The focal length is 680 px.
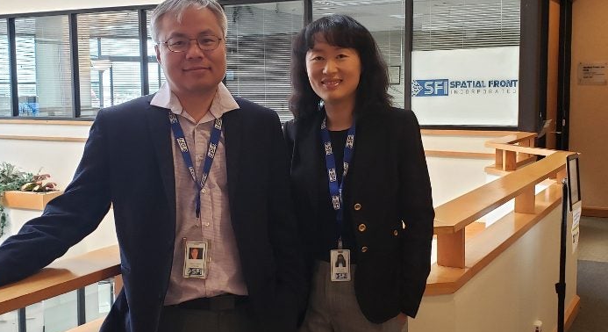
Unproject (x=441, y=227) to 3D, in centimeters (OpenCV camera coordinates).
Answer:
(48, 21, 239)

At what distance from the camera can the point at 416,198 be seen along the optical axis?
1954mm

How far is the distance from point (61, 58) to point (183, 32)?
847cm

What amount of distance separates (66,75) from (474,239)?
7.70 metres

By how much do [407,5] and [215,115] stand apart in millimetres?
5780

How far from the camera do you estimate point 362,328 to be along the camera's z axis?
6.44 feet

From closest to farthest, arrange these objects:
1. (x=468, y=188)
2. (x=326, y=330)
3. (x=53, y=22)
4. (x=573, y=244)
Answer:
(x=326, y=330)
(x=573, y=244)
(x=468, y=188)
(x=53, y=22)

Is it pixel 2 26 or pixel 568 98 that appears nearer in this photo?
pixel 568 98

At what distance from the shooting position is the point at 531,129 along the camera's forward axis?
6.76 meters

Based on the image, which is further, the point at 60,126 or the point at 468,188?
the point at 60,126

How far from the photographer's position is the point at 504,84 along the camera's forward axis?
22.5 feet

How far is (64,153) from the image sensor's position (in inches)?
376

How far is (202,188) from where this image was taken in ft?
5.66

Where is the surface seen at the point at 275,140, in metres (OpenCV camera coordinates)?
(-0.07, -0.07, 1.82)

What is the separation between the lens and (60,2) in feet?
30.5

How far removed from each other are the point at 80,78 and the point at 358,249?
826cm

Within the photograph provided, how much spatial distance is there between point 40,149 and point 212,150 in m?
8.75

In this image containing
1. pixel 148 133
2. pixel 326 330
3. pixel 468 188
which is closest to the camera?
pixel 148 133

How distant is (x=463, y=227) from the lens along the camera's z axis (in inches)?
102

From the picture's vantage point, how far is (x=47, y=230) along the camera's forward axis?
5.44 feet

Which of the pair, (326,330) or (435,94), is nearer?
(326,330)

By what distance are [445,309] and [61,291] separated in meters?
1.41

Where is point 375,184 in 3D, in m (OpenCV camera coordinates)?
(0.20, 0.05, 1.95)
